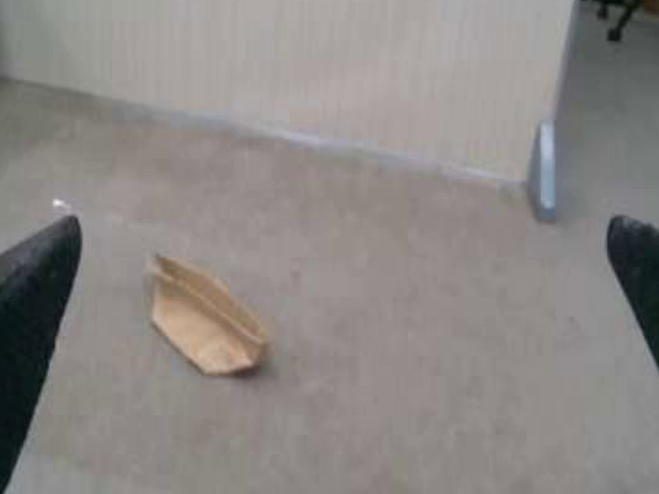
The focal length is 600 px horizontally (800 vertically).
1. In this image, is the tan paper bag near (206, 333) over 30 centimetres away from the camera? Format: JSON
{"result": true}
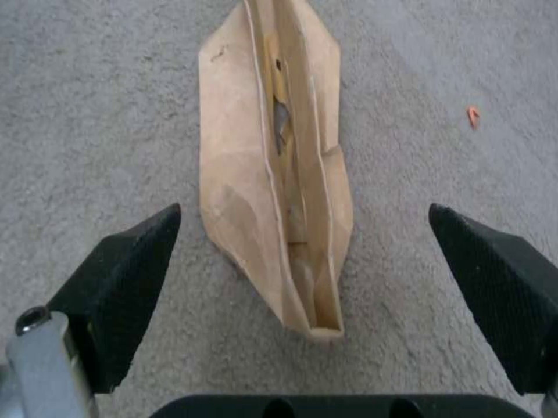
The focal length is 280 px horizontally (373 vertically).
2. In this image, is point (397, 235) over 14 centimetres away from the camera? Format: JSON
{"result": true}
